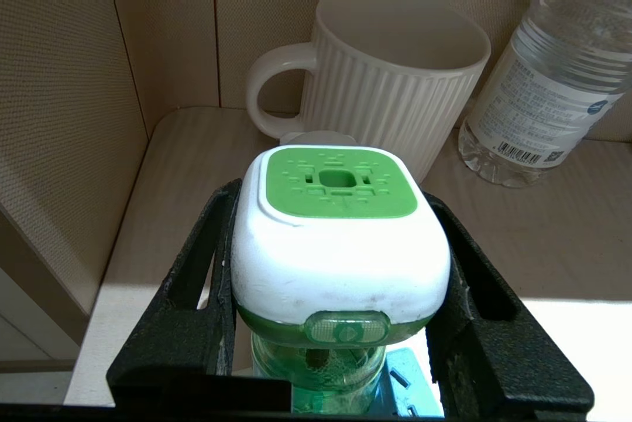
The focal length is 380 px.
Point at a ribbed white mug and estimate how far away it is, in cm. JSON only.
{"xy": [388, 88], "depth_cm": 18.7}
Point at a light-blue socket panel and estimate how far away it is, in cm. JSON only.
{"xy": [404, 375], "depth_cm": 15.2}
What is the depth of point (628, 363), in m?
0.198
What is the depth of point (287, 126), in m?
0.242
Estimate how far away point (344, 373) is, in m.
0.094
